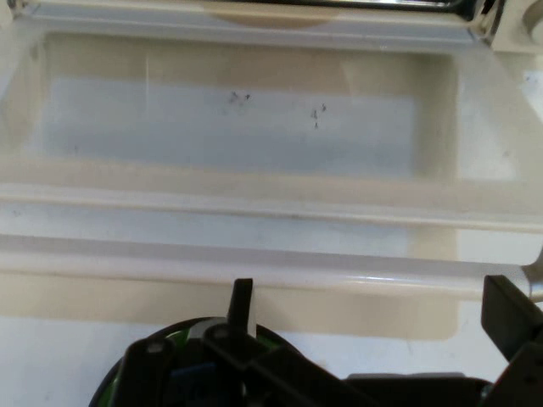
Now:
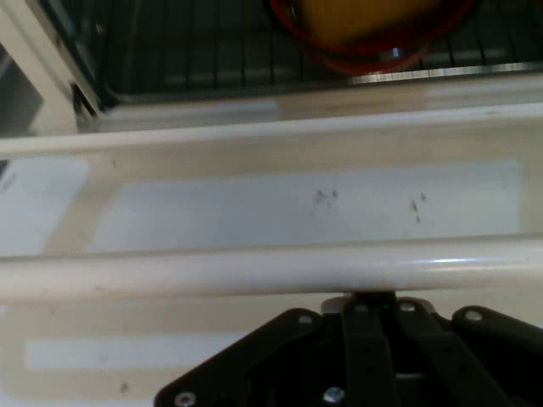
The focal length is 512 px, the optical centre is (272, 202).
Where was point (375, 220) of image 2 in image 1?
[280, 123]
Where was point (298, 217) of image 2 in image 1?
[212, 115]
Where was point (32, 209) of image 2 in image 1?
out of view
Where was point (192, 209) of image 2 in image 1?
[116, 100]
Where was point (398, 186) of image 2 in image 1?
[303, 96]
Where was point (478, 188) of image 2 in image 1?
[371, 103]
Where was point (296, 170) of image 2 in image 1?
[216, 74]
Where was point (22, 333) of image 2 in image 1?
out of view
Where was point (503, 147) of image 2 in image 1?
[397, 70]
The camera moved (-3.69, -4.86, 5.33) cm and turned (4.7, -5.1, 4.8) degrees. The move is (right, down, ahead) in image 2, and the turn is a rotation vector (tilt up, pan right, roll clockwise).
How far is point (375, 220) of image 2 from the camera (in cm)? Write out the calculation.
Same point in image 1: (280, 123)
Lens distortion: small
With the camera's turn undone = (280, 123) rotated by (-4.7, 5.1, -4.8) degrees = (321, 163)
Parallax in y = 163 − 220 = -57 px
Pixels from centre = 163 − 202 = -39 px
Depth = (focal length × move down − pixels from centre × move ahead) ÷ parallax = (512 × (-4.86) − (-39) × 5.33) ÷ (-57) = (-2488.32 − (-207.87)) ÷ (-57) = -2280.45 ÷ (-57) = 40.0 cm
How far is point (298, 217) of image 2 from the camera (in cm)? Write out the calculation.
Same point in image 1: (212, 115)
Lens distortion: small
With the camera's turn undone = (212, 115) rotated by (-4.7, 5.1, -4.8) degrees = (253, 161)
Parallax in y = 161 − 217 = -56 px
Pixels from centre = 161 − 202 = -41 px
Depth = (focal length × move down − pixels from centre × move ahead) ÷ parallax = (512 × (-4.86) − (-41) × 5.33) ÷ (-56) = (-2488.32 − (-218.53)) ÷ (-56) = -2269.79 ÷ (-56) = 40.5 cm
